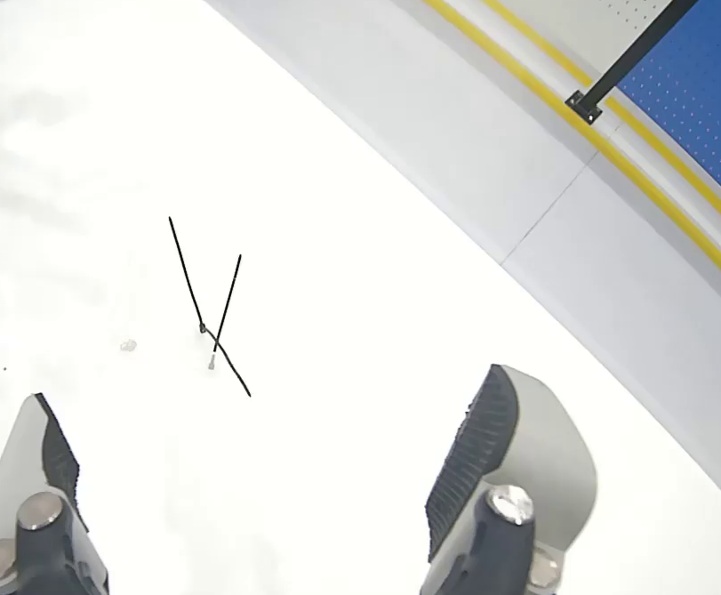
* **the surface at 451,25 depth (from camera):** 1743 millimeters
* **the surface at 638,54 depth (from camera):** 1539 millimeters
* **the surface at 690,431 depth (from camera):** 1425 millimeters
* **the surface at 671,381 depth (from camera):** 1486 millimeters
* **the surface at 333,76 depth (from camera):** 1447 millimeters
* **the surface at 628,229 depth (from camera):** 1737 millimeters
